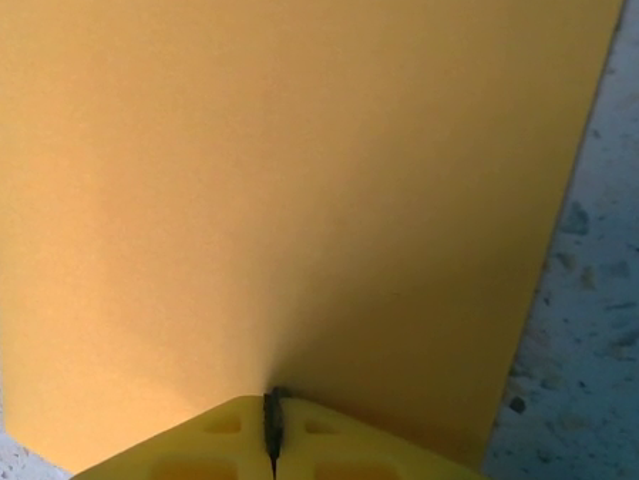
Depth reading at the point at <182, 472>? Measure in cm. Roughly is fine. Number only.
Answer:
7
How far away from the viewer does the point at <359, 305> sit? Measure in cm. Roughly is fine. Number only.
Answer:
8
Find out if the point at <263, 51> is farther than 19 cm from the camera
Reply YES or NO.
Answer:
NO
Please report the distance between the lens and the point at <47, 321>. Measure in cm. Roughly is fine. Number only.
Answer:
11
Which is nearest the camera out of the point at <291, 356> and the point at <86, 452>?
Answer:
point at <291, 356>
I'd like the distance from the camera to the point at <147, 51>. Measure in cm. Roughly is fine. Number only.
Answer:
8
